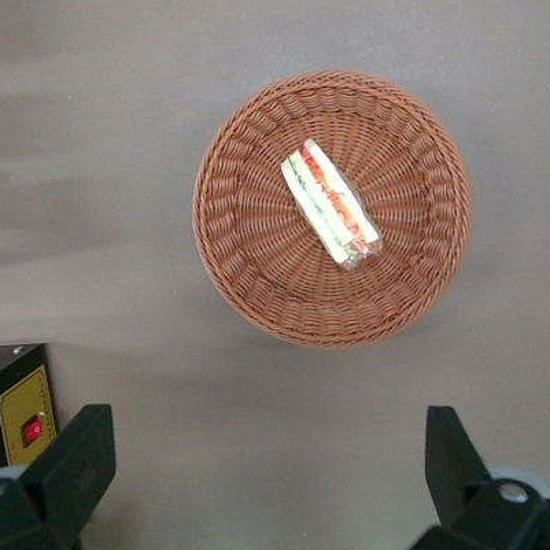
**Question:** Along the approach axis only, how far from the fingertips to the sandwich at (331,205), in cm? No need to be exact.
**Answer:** It's 37 centimeters.

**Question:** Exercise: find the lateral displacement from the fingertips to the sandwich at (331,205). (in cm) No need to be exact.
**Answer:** 3 centimeters right.

